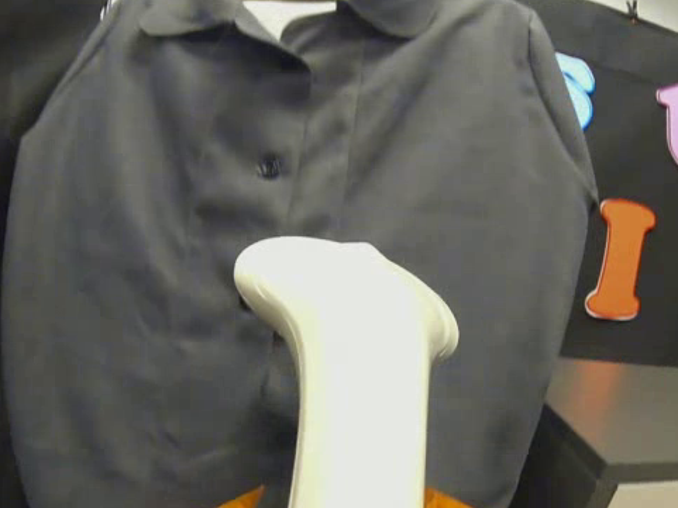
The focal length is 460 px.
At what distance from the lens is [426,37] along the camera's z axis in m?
0.33

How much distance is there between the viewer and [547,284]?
0.29 metres

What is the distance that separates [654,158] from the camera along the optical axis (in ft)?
3.14

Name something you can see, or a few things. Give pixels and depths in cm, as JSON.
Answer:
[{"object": "steamer", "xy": [347, 455], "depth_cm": 10.1}]

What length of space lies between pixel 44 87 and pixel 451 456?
1207mm

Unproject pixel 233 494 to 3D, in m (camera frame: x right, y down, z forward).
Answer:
(-0.073, 0.186, 0.268)

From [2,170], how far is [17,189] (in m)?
0.71

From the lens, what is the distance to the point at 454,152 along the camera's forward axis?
316 millimetres

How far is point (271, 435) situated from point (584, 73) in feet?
3.90

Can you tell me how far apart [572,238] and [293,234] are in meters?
0.19

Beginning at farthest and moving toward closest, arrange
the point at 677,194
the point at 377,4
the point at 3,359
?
the point at 677,194, the point at 377,4, the point at 3,359

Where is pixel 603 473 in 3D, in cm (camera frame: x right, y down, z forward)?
(15.3, 13.8, 20.2)

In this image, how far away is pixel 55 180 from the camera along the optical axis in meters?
0.30

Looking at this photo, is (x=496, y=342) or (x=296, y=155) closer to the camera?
(x=496, y=342)

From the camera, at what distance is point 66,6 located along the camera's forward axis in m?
0.94

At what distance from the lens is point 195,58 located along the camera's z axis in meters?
0.33

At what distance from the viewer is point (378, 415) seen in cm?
11.0

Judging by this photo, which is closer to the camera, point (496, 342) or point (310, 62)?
point (496, 342)
